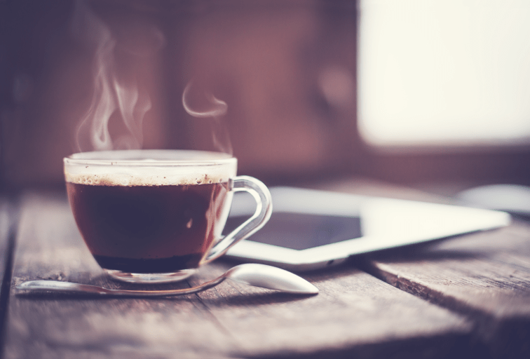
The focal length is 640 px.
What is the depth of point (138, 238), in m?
0.292
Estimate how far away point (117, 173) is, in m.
0.289
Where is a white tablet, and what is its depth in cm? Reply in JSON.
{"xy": [347, 227], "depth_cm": 39.2}
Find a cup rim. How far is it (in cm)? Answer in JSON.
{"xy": [150, 158], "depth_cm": 35.1}
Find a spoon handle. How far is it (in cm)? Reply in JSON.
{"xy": [110, 292], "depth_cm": 27.6}
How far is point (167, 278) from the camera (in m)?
0.301
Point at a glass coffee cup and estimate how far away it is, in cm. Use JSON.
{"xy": [158, 209], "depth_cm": 29.2}
